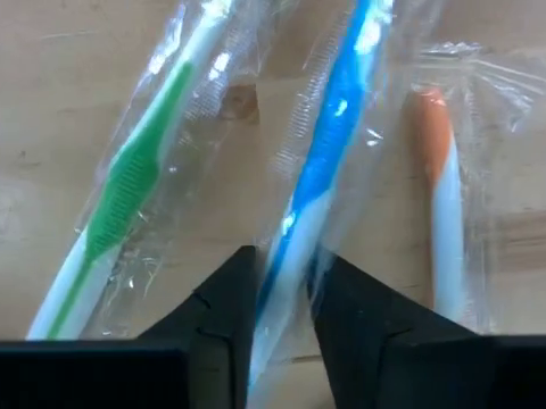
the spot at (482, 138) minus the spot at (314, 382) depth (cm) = -2.1
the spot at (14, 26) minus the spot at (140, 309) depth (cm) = -2.0
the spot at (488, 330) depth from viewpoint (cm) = 10.9
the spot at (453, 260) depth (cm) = 9.8
